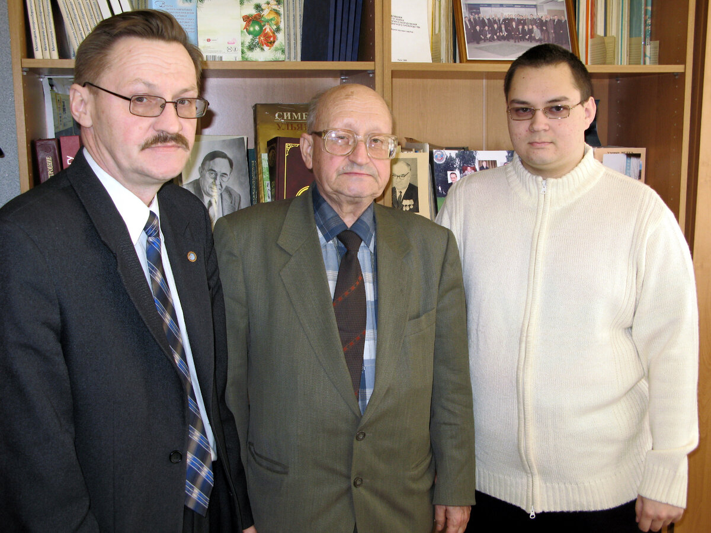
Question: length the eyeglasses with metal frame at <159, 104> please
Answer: 17 cm

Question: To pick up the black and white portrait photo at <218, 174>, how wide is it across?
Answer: 15 cm

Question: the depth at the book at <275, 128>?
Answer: 144 cm

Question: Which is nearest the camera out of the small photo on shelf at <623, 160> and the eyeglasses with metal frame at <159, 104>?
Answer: the eyeglasses with metal frame

